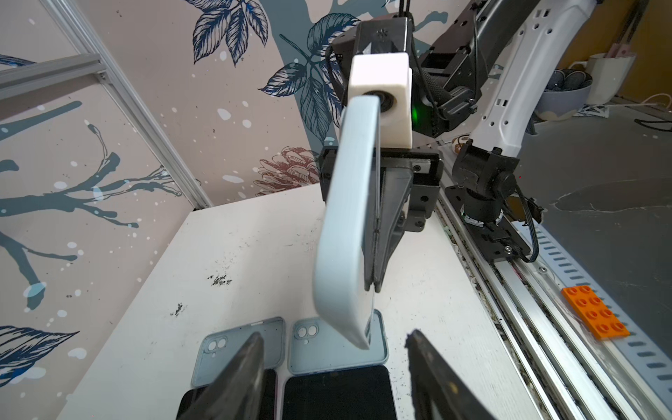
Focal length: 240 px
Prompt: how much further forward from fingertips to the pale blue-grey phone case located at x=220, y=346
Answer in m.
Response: ~0.198 meters

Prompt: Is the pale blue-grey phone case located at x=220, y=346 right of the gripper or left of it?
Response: Left

